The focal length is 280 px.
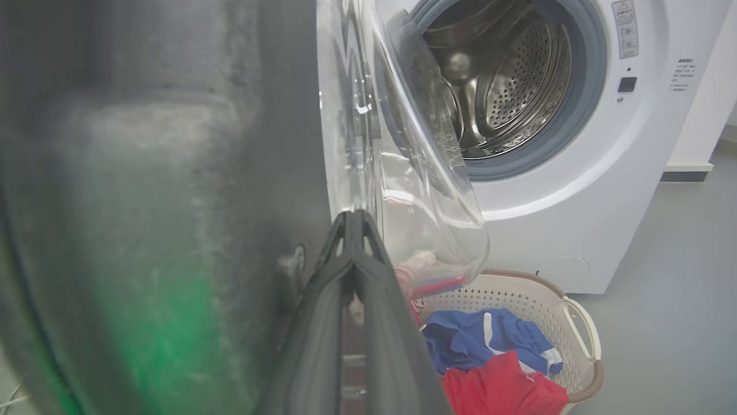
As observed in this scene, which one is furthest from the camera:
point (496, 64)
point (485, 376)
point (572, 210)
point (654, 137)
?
point (496, 64)

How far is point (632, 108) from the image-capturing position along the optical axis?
43.4 cm

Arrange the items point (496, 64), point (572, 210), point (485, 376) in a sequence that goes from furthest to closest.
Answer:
point (496, 64) > point (572, 210) > point (485, 376)

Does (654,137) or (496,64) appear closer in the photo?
(654,137)

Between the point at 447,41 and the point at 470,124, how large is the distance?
24.8 centimetres

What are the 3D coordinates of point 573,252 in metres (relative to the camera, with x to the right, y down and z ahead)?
(0.433, 0.111, 0.573)

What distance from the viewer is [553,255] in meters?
0.58

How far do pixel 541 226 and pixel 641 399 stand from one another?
13.48 inches

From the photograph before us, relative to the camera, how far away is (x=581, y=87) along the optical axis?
17.30 inches

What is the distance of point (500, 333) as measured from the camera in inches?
20.63

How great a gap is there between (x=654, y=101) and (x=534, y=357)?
0.45 meters

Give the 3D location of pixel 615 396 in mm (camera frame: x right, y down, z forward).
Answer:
(449, 352, 471)

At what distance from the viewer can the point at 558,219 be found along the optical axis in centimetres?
53.8

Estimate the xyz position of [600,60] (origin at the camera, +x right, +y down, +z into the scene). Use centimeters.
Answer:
(35.9, -21.1, 41.2)

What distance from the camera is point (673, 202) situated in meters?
0.92

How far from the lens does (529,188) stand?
53.3 cm

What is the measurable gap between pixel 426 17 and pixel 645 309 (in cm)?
77.8

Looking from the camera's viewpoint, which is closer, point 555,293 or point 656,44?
point 656,44

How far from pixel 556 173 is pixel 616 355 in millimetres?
389

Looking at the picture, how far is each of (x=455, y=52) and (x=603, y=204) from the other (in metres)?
0.53

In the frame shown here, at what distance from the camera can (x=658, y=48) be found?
1.248 ft

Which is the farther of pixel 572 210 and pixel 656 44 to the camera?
pixel 572 210

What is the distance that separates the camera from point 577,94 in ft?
1.47
